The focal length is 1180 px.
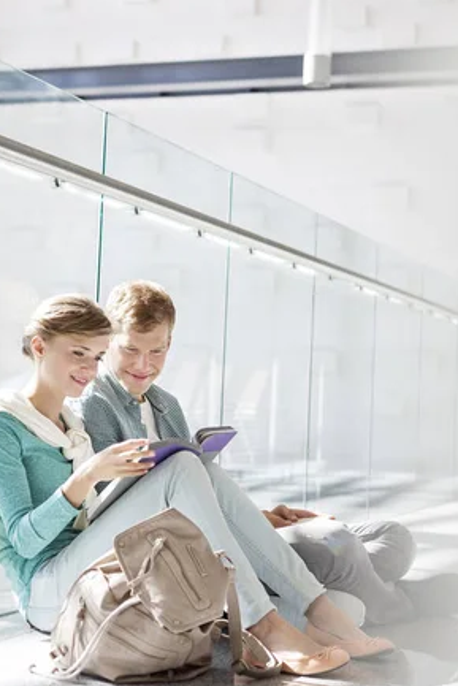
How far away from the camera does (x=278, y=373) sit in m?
4.47

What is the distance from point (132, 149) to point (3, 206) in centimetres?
63

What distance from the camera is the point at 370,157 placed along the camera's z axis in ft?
21.1

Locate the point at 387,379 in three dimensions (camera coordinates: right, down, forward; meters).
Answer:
(0.72, 0.17, 5.38)

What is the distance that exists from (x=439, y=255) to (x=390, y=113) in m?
0.83

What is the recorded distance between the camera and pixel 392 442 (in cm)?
531

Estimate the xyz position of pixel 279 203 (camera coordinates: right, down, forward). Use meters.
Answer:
(0.19, -0.51, 4.31)

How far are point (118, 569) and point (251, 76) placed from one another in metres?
4.77

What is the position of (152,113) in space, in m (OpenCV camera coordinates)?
(-0.45, -1.35, 6.91)

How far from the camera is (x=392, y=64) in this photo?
6.30 metres

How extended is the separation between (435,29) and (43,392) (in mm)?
4337

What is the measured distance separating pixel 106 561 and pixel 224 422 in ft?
5.49

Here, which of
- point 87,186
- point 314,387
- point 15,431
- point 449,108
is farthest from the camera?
point 449,108

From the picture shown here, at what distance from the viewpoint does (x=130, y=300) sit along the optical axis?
287cm

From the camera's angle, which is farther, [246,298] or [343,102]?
[343,102]

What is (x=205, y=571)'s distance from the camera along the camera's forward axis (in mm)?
2223

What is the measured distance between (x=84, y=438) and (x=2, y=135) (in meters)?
0.70

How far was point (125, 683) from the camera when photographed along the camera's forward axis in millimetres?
2273

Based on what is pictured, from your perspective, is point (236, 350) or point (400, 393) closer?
point (236, 350)

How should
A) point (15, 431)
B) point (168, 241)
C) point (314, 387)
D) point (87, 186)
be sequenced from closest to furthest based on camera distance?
point (15, 431) < point (87, 186) < point (168, 241) < point (314, 387)

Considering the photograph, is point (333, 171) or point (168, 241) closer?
point (168, 241)

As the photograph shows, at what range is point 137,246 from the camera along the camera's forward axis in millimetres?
3345

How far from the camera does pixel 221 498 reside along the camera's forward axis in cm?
262
